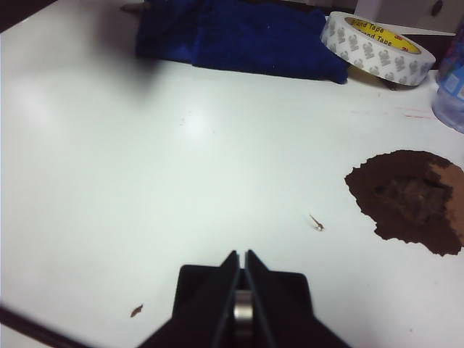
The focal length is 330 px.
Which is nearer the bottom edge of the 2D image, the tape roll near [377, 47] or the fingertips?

the fingertips

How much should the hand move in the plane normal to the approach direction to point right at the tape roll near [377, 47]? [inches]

right by 5 in; up by 1 in

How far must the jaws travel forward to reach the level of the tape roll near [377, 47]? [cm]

25 cm

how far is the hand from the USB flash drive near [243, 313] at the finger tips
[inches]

1 in

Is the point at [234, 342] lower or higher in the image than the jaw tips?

lower

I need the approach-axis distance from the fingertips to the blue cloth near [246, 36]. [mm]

296 mm

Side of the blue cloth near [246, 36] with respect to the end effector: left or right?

right

